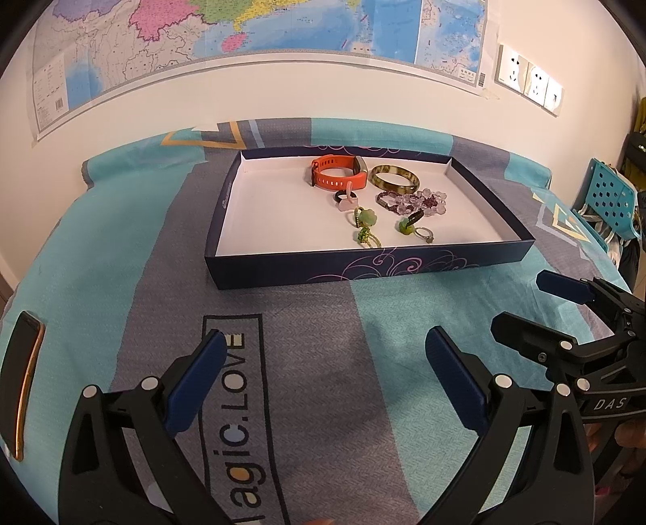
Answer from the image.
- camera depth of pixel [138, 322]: 13.4 cm.
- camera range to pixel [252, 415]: 10.7 cm.
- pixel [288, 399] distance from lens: 11.7 cm.
